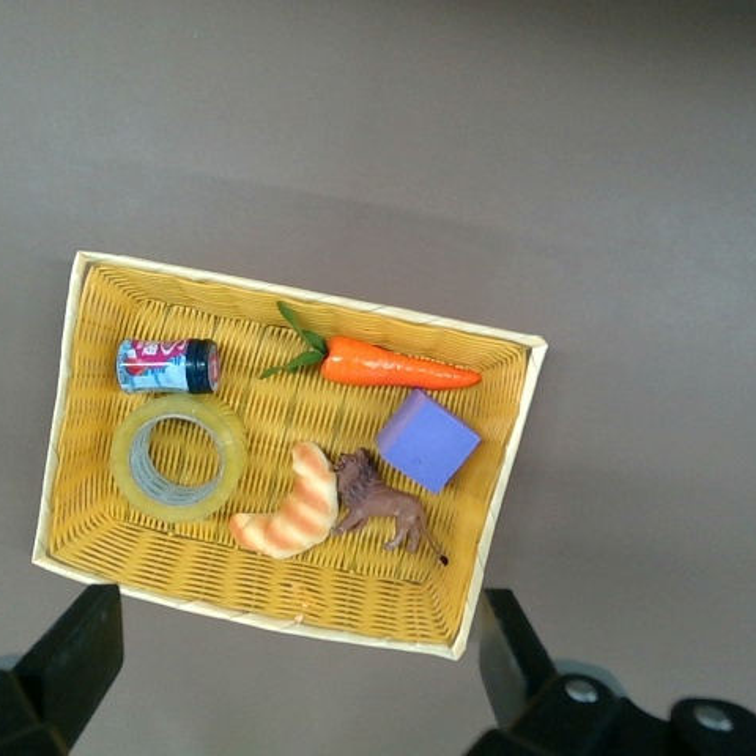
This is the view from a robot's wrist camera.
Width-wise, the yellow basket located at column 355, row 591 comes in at 38.4 cm.
